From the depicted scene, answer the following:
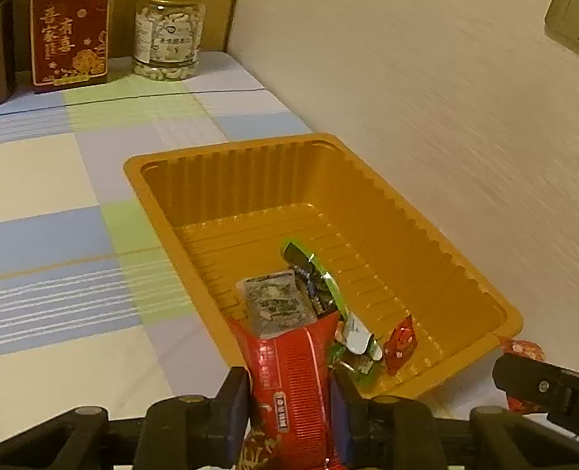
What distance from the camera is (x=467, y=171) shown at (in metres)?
0.42

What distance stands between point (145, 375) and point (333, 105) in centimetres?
39.7

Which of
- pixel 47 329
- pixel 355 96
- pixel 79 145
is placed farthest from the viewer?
pixel 355 96

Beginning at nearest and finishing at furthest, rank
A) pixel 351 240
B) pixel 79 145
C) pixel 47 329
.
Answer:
pixel 47 329, pixel 351 240, pixel 79 145

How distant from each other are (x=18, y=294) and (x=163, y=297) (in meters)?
0.12

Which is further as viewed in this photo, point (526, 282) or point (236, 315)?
point (526, 282)

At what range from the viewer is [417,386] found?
9.96 inches

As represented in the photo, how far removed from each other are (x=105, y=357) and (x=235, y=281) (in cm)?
12.1

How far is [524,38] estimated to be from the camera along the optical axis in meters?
0.33

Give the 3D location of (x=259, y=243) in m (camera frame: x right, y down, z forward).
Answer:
(-0.026, 0.007, 0.416)

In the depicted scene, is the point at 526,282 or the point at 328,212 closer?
the point at 526,282

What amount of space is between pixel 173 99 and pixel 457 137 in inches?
14.47

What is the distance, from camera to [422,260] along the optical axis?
1.239 feet

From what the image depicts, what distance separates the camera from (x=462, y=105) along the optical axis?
0.41m

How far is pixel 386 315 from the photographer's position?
381mm

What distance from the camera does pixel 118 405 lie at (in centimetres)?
27.3

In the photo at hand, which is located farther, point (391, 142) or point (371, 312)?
point (391, 142)

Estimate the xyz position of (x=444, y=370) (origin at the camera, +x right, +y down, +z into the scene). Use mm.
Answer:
(93, 80, 265)

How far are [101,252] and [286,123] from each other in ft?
1.04

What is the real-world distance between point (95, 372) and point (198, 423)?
0.22 m

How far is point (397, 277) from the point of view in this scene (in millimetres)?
398

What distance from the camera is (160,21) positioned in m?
0.58

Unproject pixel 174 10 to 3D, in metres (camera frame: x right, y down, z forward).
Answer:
(-0.154, -0.304, 0.575)
